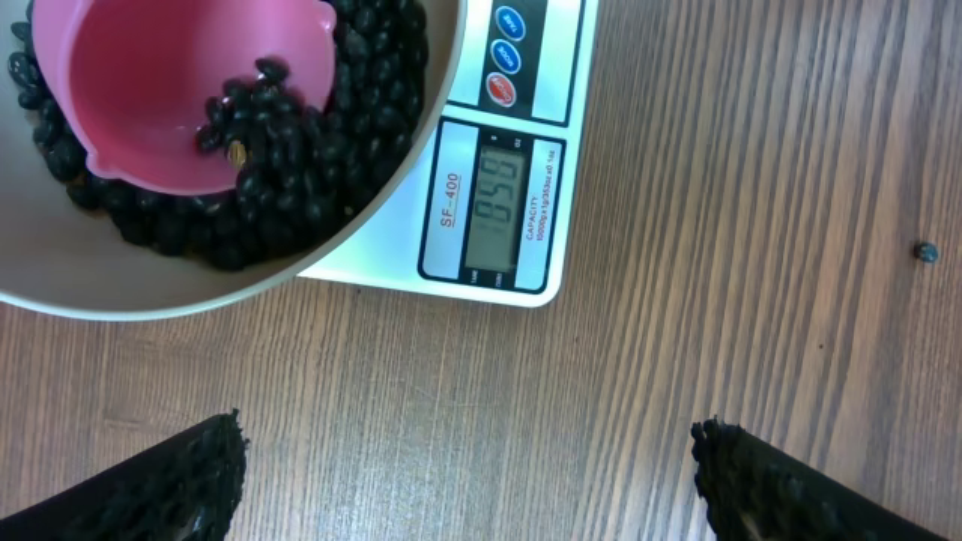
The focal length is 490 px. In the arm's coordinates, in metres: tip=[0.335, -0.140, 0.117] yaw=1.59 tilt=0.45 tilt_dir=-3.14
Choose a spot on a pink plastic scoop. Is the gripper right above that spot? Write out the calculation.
Pink plastic scoop: at (179, 75)
Spot straight below the gripper: (478, 346)
Error right in the image ≈ -0.102 m
Error up in the image ≈ 0.099 m
Image right, in the arm's axes = (cos(yaw), sin(yaw)) = (cos(1.59), sin(1.59)) = (-0.019, 1.000)
Image up, in the arm's axes = (-sin(yaw), cos(yaw)) = (-1.000, -0.019)
Move = error right * image right + error up * image up = -0.102 * (-0.019, 1.000) + 0.099 * (-1.000, -0.019) = (-0.097, -0.104) m
New position = tip + move = (0.335, -0.140) + (-0.097, -0.104) = (0.238, -0.244) m
Distance to move = sqrt((-0.097)^2 + (-0.104)^2) = 0.142 m
Lined up (within 0.02 m)? 0.142 >= 0.02, so no
